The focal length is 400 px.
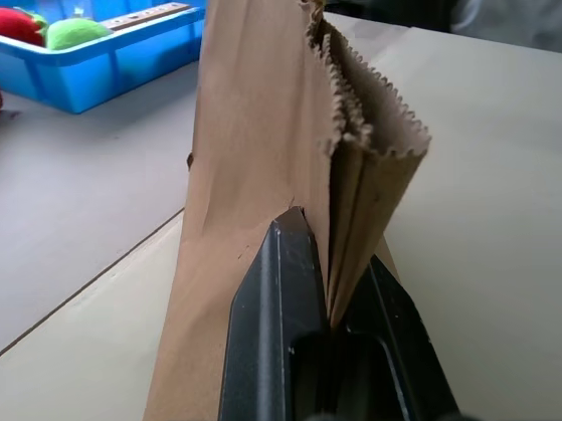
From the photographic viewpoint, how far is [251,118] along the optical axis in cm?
13.4

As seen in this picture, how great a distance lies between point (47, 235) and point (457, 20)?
867 millimetres

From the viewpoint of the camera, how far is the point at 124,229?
233mm

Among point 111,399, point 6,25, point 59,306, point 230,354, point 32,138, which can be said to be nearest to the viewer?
point 230,354

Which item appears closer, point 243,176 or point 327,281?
point 327,281

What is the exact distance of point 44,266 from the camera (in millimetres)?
208

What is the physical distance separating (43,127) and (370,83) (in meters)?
0.341

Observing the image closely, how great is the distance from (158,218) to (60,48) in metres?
0.225

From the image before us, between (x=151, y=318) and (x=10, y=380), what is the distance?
60 mm

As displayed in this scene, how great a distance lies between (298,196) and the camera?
0.098 meters

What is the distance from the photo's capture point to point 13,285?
0.649 ft

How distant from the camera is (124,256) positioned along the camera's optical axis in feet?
0.714

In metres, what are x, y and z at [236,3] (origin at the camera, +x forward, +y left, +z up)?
(0.146, 0.017, 0.078)

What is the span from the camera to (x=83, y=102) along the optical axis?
347mm

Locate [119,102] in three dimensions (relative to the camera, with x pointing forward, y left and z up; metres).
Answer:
(0.370, 0.153, 0.102)

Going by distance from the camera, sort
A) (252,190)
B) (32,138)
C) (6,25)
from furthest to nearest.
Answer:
(6,25), (32,138), (252,190)

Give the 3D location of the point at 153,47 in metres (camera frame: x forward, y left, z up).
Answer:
(0.393, 0.129, 0.165)

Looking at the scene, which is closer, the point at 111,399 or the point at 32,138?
the point at 111,399

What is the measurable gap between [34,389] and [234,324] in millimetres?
145

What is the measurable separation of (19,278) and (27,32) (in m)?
0.310

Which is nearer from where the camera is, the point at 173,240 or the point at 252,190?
the point at 252,190

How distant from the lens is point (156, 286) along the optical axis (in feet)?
0.669

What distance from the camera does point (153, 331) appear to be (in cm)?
18.4
